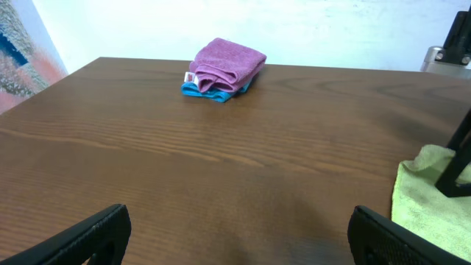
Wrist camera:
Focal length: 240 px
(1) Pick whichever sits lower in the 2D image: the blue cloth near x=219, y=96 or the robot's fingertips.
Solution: The robot's fingertips
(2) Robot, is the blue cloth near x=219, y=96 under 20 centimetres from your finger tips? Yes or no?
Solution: No
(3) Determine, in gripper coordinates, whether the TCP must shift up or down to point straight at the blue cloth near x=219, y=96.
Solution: Down
